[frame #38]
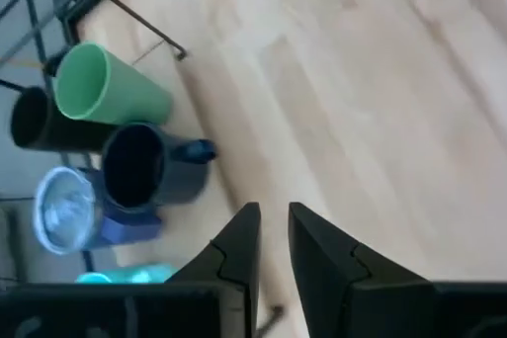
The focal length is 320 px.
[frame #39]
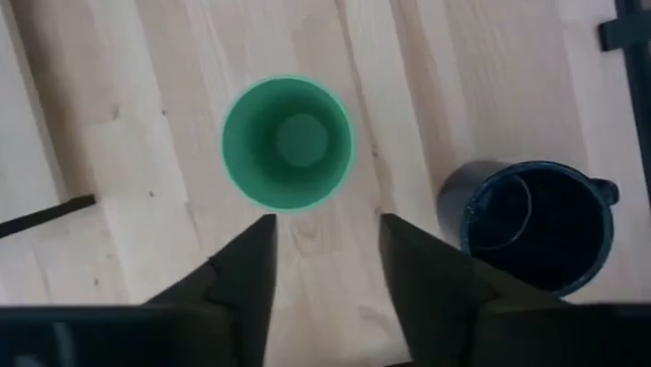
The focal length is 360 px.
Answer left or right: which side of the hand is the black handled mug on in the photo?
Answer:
Right
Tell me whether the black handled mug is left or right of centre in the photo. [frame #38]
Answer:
Left
